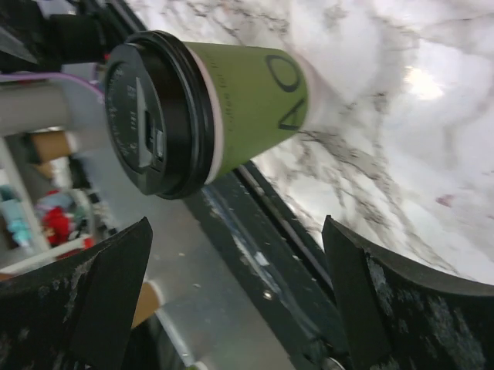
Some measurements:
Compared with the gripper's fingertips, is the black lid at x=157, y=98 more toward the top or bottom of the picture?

top

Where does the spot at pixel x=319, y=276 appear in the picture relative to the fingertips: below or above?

below

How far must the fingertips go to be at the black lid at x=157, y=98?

6.9 centimetres

